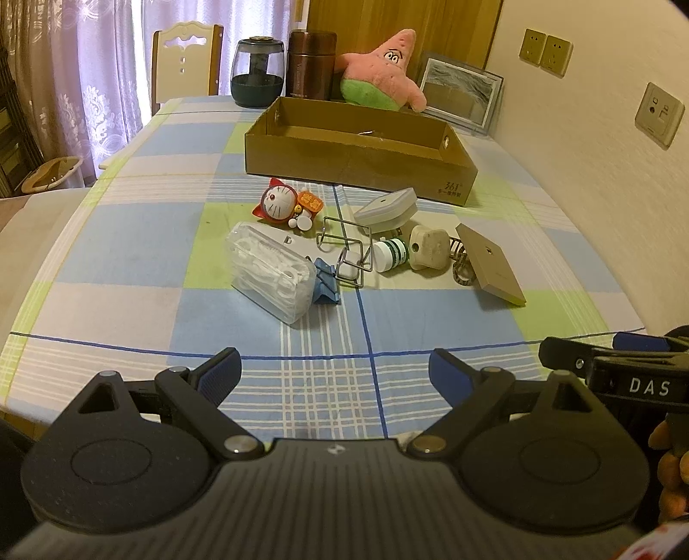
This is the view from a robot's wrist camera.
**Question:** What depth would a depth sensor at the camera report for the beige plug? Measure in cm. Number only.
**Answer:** 32.4

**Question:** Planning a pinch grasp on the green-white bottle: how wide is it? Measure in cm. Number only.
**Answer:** 3.8

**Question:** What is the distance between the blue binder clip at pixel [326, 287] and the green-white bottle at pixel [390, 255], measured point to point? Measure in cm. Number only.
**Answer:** 7.4

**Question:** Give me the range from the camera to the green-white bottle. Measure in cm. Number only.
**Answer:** 32.0

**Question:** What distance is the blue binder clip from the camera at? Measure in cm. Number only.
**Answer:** 29.6

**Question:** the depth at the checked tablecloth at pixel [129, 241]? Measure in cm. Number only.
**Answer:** 31.9

